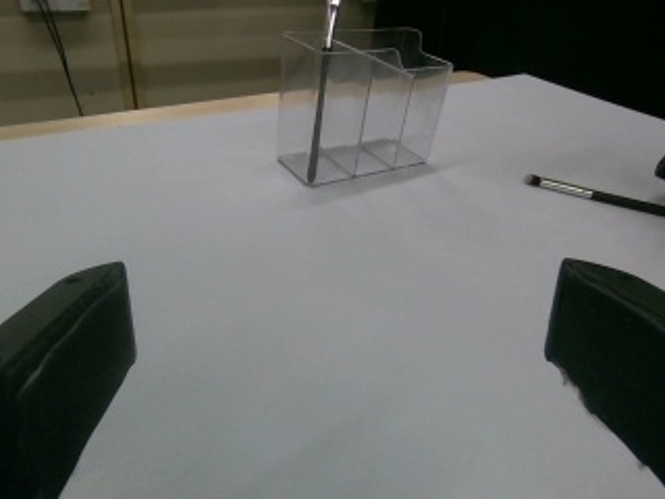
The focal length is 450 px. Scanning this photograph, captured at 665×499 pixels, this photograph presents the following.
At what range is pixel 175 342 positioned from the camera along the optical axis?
0.704 feet

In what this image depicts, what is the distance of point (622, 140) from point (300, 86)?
386 mm

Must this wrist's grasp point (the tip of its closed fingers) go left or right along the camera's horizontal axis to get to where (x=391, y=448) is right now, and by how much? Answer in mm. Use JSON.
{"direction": "right", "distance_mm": 24}

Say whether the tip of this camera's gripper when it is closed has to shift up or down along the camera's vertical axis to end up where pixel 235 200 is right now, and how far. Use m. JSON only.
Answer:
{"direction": "up", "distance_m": 0.043}

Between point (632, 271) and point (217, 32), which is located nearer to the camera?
point (632, 271)

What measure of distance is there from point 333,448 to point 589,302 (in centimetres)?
13.1

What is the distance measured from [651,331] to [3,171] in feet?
1.29

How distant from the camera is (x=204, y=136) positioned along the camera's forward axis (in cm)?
40.8

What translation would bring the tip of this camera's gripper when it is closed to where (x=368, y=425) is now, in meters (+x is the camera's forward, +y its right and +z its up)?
(0.079, 0.015, -0.067)

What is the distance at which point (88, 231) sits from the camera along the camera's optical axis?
27.6 cm

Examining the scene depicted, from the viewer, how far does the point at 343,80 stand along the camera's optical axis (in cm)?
31.1

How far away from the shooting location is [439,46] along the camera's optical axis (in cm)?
153.3

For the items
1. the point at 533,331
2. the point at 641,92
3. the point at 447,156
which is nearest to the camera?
the point at 533,331

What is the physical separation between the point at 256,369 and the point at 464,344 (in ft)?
0.35

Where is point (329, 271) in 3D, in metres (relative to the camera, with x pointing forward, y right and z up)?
(0.273, -0.002, -0.013)

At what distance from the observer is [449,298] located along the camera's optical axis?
26.7 cm

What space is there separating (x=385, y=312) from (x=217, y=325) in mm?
91

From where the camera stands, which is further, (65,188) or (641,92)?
(641,92)

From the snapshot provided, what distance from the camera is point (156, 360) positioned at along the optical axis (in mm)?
204

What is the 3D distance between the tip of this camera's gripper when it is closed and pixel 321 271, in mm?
159

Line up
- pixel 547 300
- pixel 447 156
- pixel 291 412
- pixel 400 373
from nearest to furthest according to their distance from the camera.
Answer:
1. pixel 291 412
2. pixel 400 373
3. pixel 547 300
4. pixel 447 156

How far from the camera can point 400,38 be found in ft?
1.26

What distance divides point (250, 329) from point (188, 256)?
0.07 meters

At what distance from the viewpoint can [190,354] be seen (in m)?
0.21

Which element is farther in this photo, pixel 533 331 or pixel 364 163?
pixel 364 163

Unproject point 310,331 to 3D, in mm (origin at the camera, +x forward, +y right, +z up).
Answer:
(232, -12, -42)

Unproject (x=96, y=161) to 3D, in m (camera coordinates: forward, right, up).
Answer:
(0.350, -0.191, 0.072)
